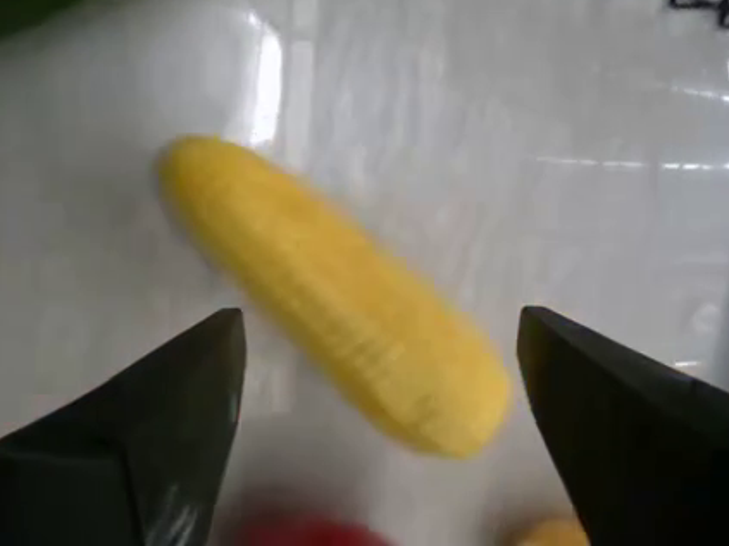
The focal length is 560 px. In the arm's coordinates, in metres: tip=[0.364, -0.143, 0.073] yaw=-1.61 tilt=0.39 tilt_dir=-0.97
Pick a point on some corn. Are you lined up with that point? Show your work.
Corn: pixel (333, 321)
Where the gripper would land: (306, 281)
Error right in the image ≈ 0.009 m
Error up in the image ≈ -0.013 m
Image right, in the arm's axes = (cos(yaw), sin(yaw)) = (cos(-1.61), sin(-1.61)) = (-0.039, -0.999)
Image up, in the arm's axes = (-sin(yaw), cos(yaw)) = (0.999, -0.039)
Move = error right * image right + error up * image up = 0.009 * (-0.039, -0.999) + (-0.013) * (0.999, -0.039) = (-0.013, -0.008) m
Goal = tip + move = (0.364, -0.143) + (-0.013, -0.008) = (0.351, -0.151) m
Distance to move = sqrt((-0.013)^2 + (-0.008)^2) = 0.015 m
Lined up (within 0.02 m)? 0.015 < 0.02, so yes
